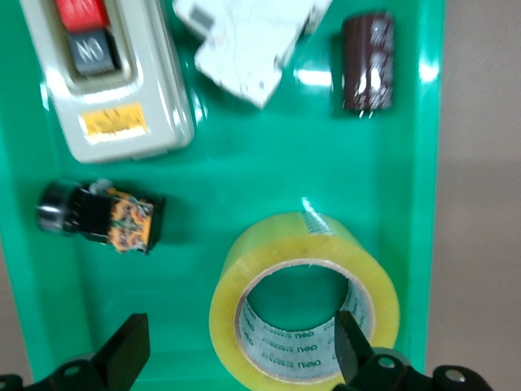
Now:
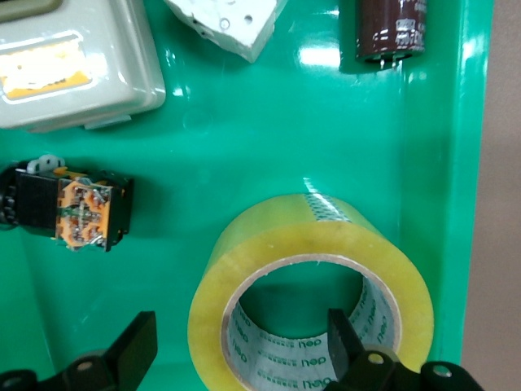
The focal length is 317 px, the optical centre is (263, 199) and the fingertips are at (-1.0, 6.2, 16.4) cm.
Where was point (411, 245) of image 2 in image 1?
[386, 252]
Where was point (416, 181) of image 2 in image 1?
[389, 202]
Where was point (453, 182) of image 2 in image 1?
[415, 204]
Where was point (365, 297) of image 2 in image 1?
[350, 297]
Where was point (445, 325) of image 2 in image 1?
[413, 319]
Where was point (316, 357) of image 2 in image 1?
[309, 345]
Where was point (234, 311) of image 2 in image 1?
[244, 304]
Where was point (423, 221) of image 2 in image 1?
[395, 234]
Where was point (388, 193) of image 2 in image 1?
[369, 211]
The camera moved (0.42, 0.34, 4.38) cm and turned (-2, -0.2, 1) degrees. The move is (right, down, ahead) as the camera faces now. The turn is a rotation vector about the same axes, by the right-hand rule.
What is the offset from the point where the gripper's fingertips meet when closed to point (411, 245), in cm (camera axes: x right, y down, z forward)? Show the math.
In image 1: (386, 252)
Lens distortion: small
Without the rotation = (386, 252) rotated by (2, 0.2, -1) degrees = (387, 239)
Disparity in x = 387 - 411 = -24 px
Pixels from centre = 387 - 263 = 124 px
Depth = (focal length · move right - pixels from centre · move ahead) / disparity = (317 · 0.42 - 124 · 4.38) / (-24) = (133.14 - 543.12) / (-24) = -409.98 / (-24) = 17.1 cm
Right of the camera = (x - centre x) · depth / focal length = (411 - 263) · 17.1 / 317 = 8.0 cm
Down from the camera = (y - centre y) · depth / focal length = (245 - 199) · 17.1 / 317 = 2.5 cm
Offset = (right, down, depth) - fingertips = (8.0, 2.5, 17.1) - (-1.0, 6.2, 16.4) = (9.0, -3.7, 0.7) cm
If I closed now, would that point be between the fingertips? no
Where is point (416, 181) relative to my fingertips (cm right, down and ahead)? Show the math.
In image 1: (389, 202)
Lens distortion: small
Without the rotation = (389, 202) rotated by (2, 0.2, -1) degrees = (390, 189)
Disparity in x = 390 - 416 = -26 px
Pixels from centre = 390 - 263 = 127 px
Depth = (focal length · move right - pixels from centre · move ahead) / disparity = (317 · 0.42 - 127 · 4.38) / (-26) = (133.14 - 556.26) / (-26) = -423.12 / (-26) = 16.3 cm
Right of the camera = (x - centre x) · depth / focal length = (416 - 263) · 16.3 / 317 = 7.9 cm
Down from the camera = (y - centre y) · depth / focal length = (181 - 199) · 16.3 / 317 = -0.9 cm
Offset = (right, down, depth) - fingertips = (7.9, -0.9, 16.3) - (-1.0, 6.2, 16.4) = (8.9, -7.1, -0.1) cm
If I closed now, would that point be between the fingertips? no
